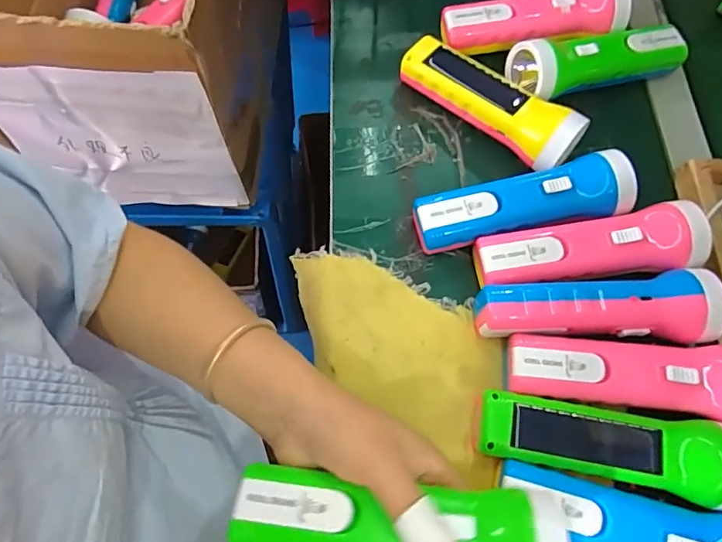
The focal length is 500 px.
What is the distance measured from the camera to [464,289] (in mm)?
390

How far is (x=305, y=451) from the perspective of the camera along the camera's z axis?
267mm

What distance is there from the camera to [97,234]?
306mm

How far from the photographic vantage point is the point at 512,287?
35.1 cm

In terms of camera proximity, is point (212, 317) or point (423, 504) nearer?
point (423, 504)

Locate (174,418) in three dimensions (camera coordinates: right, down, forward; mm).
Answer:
(-144, 114, 384)

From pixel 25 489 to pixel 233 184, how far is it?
38.1cm

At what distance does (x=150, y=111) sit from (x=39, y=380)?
287 millimetres

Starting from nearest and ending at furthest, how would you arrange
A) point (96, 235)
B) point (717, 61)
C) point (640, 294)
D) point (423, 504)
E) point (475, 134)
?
point (423, 504) → point (96, 235) → point (640, 294) → point (475, 134) → point (717, 61)

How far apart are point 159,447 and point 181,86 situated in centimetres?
28.6

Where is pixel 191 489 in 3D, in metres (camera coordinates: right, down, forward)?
(-0.130, 0.167, 0.381)

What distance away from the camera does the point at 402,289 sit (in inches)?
15.09

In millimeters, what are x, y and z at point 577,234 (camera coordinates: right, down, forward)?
(160, -27, 368)

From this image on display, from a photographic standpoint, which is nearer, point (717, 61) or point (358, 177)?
point (358, 177)

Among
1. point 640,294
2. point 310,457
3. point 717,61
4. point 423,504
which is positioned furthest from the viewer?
point 717,61

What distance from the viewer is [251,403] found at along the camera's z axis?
0.955 ft

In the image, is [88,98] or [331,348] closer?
[331,348]

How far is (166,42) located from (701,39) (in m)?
0.548

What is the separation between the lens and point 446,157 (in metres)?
0.428

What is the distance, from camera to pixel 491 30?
44.5 centimetres

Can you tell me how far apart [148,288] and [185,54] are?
0.606ft

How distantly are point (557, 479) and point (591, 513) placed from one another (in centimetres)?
2.5

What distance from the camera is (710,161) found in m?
0.414
